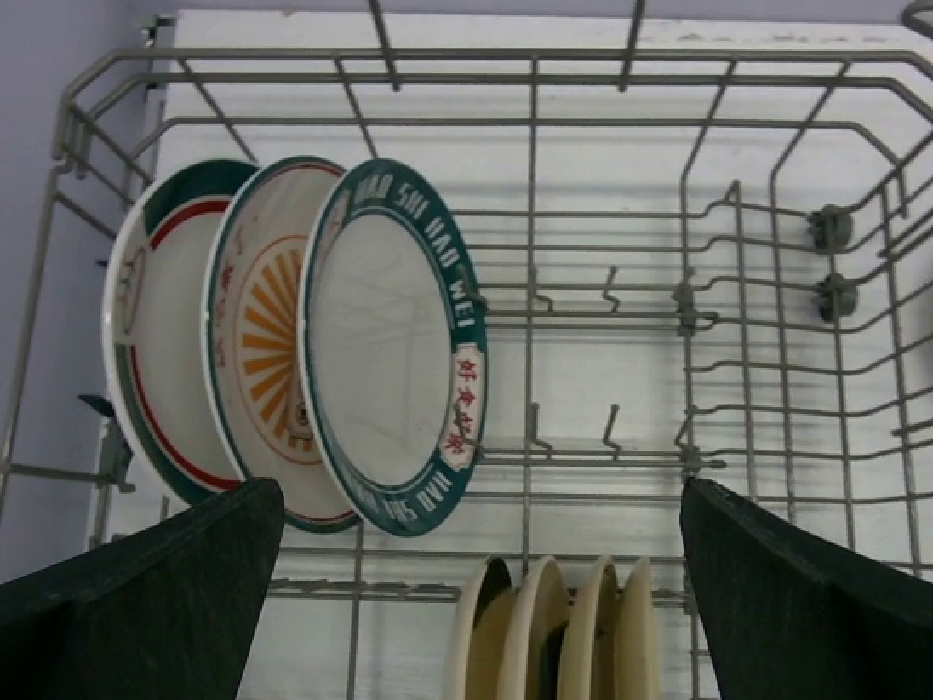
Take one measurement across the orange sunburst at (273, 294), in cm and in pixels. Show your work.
Actual size ≈ 15.0 cm
Opposite edges: (269, 167), (280, 483)
Apparent size = √((280 - 269)² + (483 - 167)²) = 316 px
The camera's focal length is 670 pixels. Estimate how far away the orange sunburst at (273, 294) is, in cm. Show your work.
Depth = focal length × actual size / apparent size = 670 × 15.0 / 316 = 31.8 cm
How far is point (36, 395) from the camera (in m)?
0.447
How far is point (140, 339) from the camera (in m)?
0.297
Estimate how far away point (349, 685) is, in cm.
44.6
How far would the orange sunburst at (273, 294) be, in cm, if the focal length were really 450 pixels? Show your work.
Depth = focal length × actual size / apparent size = 450 × 15.0 / 316 = 21.4 cm
